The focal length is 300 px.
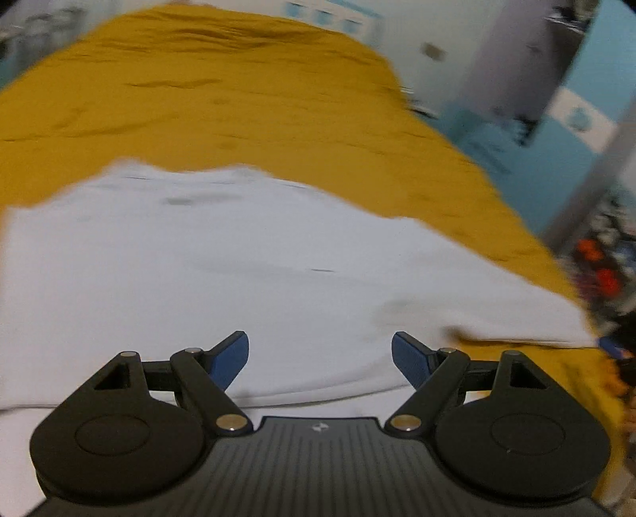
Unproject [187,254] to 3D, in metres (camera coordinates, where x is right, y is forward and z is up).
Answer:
(-0.135, 0.282, 0.012)

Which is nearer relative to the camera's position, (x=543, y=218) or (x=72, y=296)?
(x=72, y=296)

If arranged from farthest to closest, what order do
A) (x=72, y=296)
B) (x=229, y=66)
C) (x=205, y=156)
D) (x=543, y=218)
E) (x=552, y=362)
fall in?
(x=543, y=218), (x=229, y=66), (x=205, y=156), (x=552, y=362), (x=72, y=296)

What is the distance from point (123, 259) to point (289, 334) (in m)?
0.180

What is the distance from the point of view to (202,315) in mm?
241

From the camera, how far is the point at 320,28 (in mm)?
1396

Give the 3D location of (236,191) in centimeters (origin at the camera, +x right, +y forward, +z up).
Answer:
(-11.2, 37.6, 9.9)

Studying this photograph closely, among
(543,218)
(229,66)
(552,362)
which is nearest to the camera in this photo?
(552,362)

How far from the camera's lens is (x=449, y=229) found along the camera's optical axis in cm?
48.1

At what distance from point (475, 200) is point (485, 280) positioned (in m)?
0.325

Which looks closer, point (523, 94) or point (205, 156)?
point (205, 156)

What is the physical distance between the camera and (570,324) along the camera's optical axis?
14.85 inches

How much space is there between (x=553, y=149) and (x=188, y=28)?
1.972 metres

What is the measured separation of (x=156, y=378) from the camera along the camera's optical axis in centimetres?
8.4

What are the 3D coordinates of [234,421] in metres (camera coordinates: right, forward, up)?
(-0.020, 0.061, -0.036)

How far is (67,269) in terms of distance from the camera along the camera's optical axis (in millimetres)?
213

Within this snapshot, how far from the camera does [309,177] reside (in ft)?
1.517

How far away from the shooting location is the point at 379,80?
1343 mm

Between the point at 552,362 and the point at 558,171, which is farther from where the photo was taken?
the point at 558,171

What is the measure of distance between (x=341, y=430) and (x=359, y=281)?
27.4 cm

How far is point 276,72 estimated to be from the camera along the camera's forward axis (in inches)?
39.68

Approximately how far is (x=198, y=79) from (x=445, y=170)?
0.767 m

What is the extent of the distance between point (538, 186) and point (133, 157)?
1852 millimetres
